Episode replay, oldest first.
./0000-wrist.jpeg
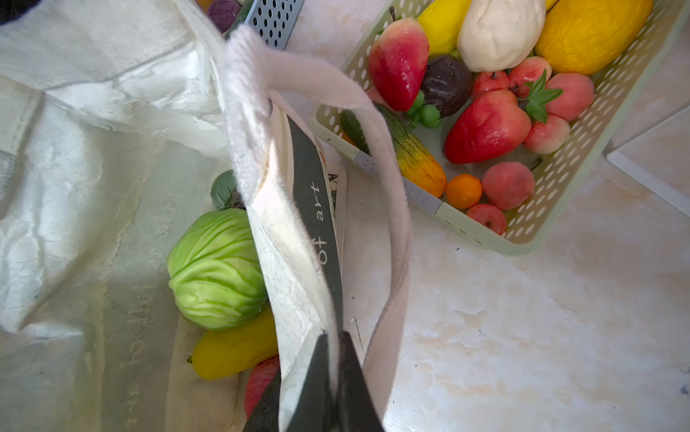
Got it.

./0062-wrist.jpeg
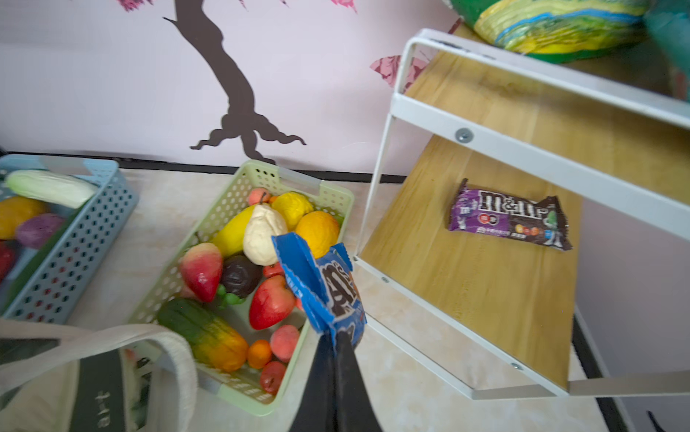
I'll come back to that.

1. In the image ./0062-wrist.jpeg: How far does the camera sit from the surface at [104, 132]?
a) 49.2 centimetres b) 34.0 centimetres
a)
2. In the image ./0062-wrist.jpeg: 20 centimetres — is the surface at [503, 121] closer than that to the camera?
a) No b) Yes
b)
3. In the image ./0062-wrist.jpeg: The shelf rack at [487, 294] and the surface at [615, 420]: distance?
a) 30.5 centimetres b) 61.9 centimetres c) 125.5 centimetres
a)
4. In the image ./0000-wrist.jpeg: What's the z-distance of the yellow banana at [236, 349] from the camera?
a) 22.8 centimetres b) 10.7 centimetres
a)
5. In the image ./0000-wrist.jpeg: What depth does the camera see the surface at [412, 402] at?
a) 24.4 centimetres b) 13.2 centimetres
a)
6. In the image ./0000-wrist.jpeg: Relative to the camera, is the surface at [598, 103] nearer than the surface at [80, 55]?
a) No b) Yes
a)
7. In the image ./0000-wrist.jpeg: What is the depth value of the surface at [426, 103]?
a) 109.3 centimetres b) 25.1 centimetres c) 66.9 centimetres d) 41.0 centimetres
b)
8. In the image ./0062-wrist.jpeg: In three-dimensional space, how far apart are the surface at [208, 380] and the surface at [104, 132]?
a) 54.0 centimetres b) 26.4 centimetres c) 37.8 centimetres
a)
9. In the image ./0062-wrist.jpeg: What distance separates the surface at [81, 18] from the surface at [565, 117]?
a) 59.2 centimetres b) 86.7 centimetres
a)
